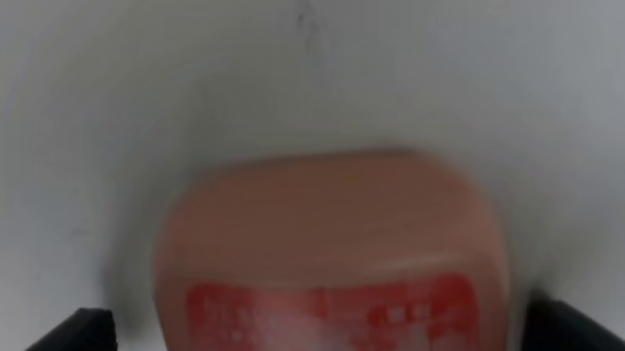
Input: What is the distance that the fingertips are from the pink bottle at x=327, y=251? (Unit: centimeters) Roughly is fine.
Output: 3 cm
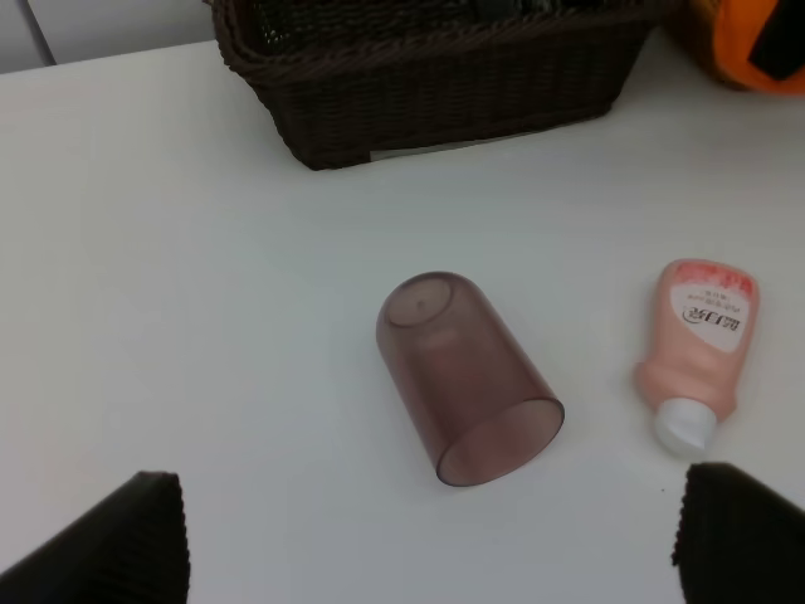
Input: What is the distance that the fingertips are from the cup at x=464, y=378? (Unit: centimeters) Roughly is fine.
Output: 21 cm
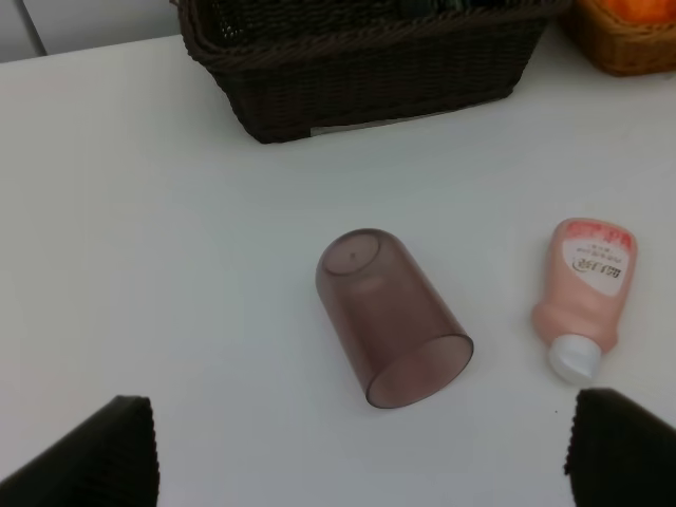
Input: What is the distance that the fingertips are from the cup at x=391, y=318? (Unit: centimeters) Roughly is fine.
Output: 21 cm
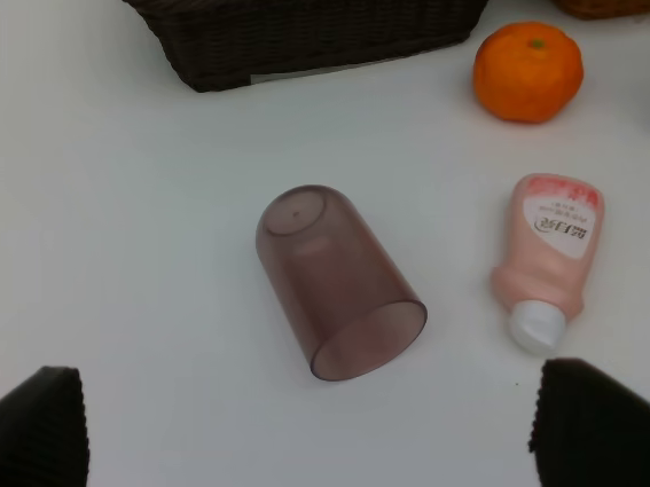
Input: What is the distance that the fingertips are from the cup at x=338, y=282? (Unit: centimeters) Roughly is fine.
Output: 21 cm
